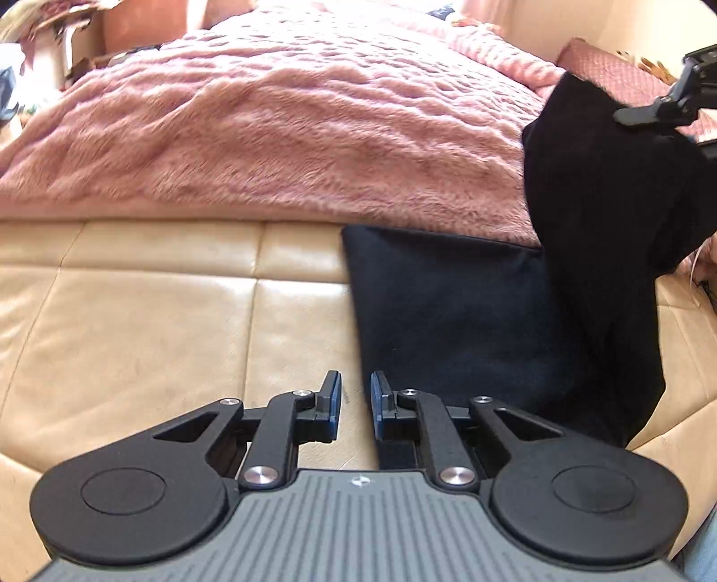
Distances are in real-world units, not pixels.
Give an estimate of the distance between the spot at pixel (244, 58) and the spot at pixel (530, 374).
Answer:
~23.9 inches
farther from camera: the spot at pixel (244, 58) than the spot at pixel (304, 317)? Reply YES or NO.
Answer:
YES
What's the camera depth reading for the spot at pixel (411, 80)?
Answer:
~19.1 inches
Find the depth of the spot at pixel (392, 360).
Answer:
~8.6 inches
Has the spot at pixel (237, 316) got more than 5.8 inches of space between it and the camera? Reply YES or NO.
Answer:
YES
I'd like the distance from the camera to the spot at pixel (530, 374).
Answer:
~8.9 inches
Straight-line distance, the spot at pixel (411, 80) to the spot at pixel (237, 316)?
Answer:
~19.8 inches
